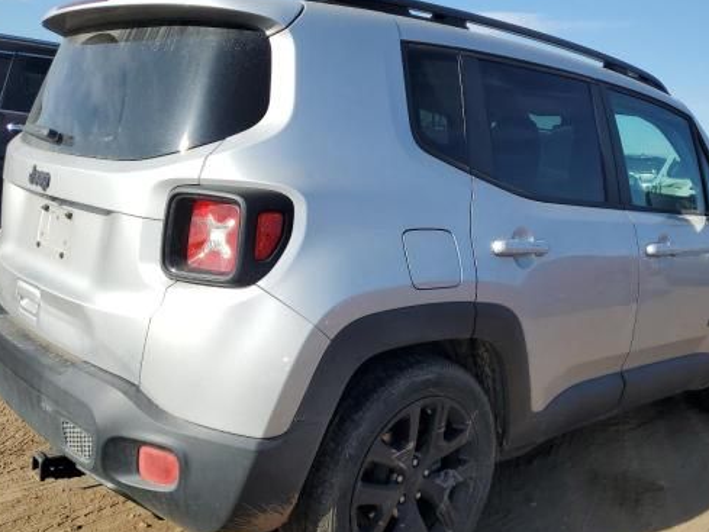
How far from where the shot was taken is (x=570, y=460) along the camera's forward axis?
3.63m

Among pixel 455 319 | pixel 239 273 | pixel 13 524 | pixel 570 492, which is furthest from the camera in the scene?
pixel 570 492

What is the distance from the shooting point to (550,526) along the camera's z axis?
3.00 meters

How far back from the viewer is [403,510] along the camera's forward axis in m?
2.44

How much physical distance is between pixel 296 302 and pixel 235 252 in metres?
0.20

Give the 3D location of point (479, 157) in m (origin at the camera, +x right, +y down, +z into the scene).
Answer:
(0.43, -0.37, 2.54)

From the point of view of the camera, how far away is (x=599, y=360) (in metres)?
2.98

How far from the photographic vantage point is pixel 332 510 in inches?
86.4

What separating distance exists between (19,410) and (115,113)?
100 centimetres

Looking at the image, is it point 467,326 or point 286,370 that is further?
point 467,326

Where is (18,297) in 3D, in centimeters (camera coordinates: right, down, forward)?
(-116, 11, 264)

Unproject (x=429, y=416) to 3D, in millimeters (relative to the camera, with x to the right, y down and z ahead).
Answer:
(250, 498, 2445)

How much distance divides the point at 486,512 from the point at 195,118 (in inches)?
78.7

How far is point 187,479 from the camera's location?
2.00m

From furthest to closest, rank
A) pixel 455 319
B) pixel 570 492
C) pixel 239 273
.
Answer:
pixel 570 492 > pixel 455 319 > pixel 239 273

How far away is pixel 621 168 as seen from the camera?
3185 millimetres

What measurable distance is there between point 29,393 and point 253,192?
1.02 meters

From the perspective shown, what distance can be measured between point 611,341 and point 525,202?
2.55 feet

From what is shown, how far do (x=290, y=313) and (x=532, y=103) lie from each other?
4.79 ft

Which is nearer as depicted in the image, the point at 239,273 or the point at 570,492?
the point at 239,273

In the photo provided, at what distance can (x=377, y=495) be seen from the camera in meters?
2.32

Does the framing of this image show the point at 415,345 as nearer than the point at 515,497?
Yes

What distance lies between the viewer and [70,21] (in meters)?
2.67
